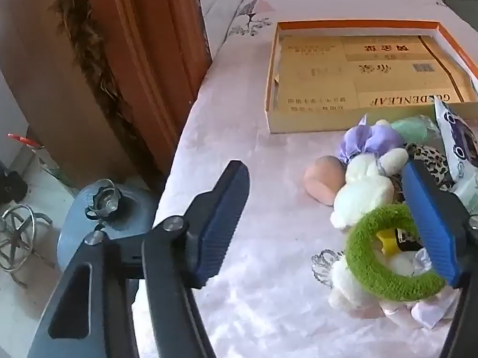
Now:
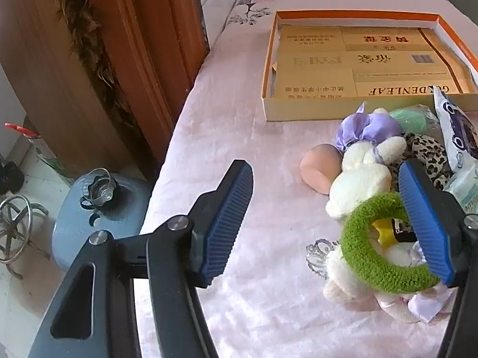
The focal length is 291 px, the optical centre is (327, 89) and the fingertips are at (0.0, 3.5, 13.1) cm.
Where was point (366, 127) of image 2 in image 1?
[368, 139]
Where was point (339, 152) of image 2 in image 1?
[342, 164]
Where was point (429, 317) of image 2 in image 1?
[431, 323]
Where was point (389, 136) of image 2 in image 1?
[391, 148]
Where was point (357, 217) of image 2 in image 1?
[361, 228]
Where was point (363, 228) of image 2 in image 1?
[367, 239]
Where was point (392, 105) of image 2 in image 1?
[393, 116]
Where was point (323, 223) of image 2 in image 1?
[328, 234]
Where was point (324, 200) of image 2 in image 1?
[329, 211]
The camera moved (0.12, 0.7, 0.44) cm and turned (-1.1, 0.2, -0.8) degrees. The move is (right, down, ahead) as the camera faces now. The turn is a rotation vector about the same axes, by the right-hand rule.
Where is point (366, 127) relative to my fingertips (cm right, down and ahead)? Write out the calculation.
Match in image 1: (368, 139)
Lens distortion: small
Corrected for the turn = (368, 139) rotated by (1.1, -0.2, 0.8) degrees = (366, 134)
Disparity in y = 134 - 127 = 7 px, too small to triangulate
Depth by eye ~ 24.9 cm
Right of the camera = (x - centre x) * depth / focal length = (366 - 327) * 24.9 / 291 = 3.3 cm
Down from the camera = (y - centre y) * depth / focal length = (127 - 89) * 24.9 / 291 = 3.3 cm
From the fingertips = (right, down, depth) - fingertips = (3.3, 3.3, 24.9) - (0.0, 3.5, 13.1) = (3.3, -0.2, 11.8) cm
Between the fingers? no
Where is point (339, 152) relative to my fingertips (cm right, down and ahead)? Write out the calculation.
Match in image 1: (342, 164)
Lens distortion: small
Corrected for the turn = (342, 164) rotated by (1.1, -0.2, 0.8) degrees = (340, 158)
Disparity in y = 158 - 152 = 6 px, too small to triangulate
Depth by eye ~ 25.5 cm
Right of the camera ~ 1.0 cm
Down from the camera ~ 5.7 cm
From the fingertips = (right, down, depth) - fingertips = (1.0, 5.7, 25.5) - (0.0, 3.5, 13.1) = (1.0, 2.2, 12.4) cm
Between the fingers? no
